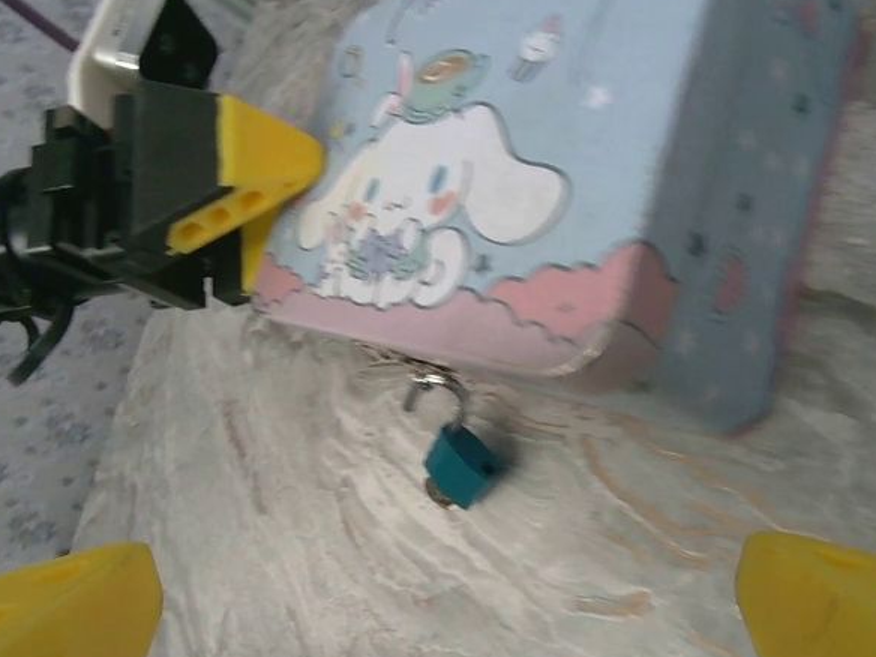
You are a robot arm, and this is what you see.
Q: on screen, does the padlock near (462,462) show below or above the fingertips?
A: The padlock near (462,462) appears above the fingertips in the image.
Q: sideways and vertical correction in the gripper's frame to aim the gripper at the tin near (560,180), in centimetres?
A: The sideways and vertical offset from the gripper's axis to the tin near (560,180) is 2.4 centimetres to the right and 5.1 centimetres up.
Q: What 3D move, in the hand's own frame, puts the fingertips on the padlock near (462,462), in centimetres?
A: It's 0.6 centimetres to the right, 4.7 centimetres down and 9.1 centimetres forward.
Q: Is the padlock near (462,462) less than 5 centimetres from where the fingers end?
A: No
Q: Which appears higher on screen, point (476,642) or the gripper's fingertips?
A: In the photo, the gripper's fingertips appear higher than point (476,642).
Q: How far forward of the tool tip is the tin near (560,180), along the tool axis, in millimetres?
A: 54 millimetres forward.
